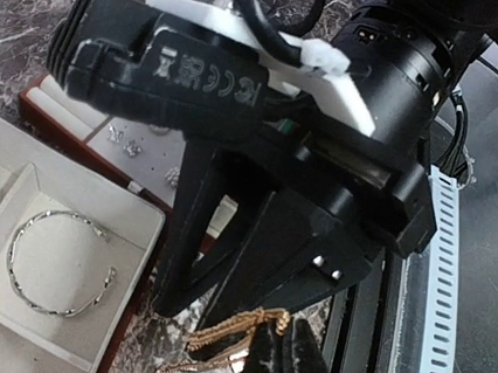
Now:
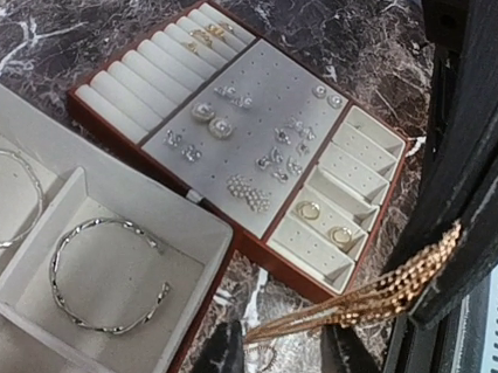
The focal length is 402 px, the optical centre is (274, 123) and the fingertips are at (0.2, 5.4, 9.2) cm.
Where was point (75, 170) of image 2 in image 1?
[26, 166]
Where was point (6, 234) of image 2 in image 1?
out of view
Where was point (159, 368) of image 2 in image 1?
[104, 344]
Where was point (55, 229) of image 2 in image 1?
[10, 222]
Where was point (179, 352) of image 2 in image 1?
[119, 327]
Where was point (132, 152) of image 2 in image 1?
[78, 149]
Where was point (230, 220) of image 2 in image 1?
[168, 208]
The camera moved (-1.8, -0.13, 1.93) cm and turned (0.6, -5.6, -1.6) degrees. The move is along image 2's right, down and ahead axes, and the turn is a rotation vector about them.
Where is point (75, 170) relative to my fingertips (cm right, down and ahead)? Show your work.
In image 1: (26, 166)
Lens distortion: too large to triangulate
Estimated depth ≈ 18.9 cm
Right of the camera ≈ -10.2 cm
Down from the camera ≈ 2.4 cm
Offset = (right, down, depth) - fingertips = (-10.2, 2.4, 18.9) - (0.2, 5.4, 9.2) = (-10.4, -3.0, 9.7) cm
Between the fingers? no
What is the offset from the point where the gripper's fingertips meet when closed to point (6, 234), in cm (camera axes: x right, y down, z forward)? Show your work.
In image 1: out of view, so can't triangulate
Estimated depth ≈ 18.1 cm
Right of the camera ≈ -14.7 cm
Down from the camera ≈ 6.1 cm
Offset = (right, down, depth) - fingertips = (-14.7, 6.1, 18.1) - (0.2, 5.4, 9.2) = (-14.9, 0.7, 8.9) cm
Between the fingers? no
